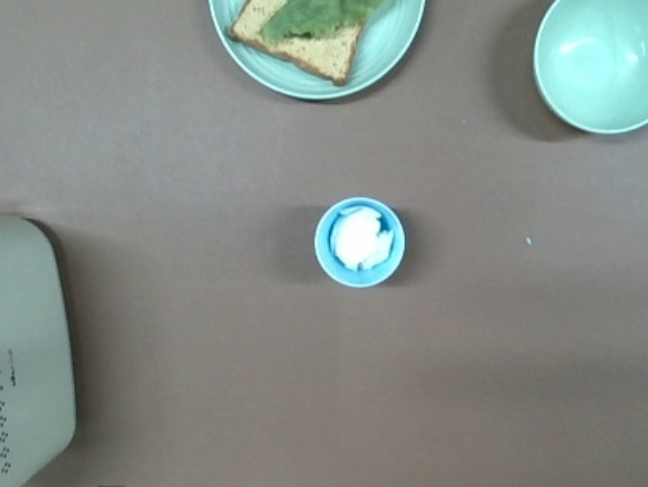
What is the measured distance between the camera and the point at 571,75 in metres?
0.58

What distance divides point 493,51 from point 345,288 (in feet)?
0.89

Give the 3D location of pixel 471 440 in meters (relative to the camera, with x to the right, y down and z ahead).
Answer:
(0.154, 0.205, 0.618)

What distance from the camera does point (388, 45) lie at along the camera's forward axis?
589 mm

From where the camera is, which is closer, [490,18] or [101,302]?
[490,18]

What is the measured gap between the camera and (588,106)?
57.9 centimetres

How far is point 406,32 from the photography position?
0.58m

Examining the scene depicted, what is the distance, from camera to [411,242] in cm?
61.1

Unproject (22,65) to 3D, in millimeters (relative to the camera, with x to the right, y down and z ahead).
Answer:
(-294, -172, 623)

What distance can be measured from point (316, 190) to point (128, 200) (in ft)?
0.62

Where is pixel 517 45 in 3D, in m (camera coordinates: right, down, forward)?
(0.185, -0.188, 0.592)

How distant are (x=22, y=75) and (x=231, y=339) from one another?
330 millimetres

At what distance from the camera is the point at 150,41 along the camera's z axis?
24.17 inches

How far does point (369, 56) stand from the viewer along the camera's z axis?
0.59m

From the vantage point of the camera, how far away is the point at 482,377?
61.4cm

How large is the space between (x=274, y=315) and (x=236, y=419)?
119 millimetres

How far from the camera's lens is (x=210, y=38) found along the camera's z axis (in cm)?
61.0

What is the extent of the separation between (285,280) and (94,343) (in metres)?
0.21

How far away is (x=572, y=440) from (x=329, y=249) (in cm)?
32.3
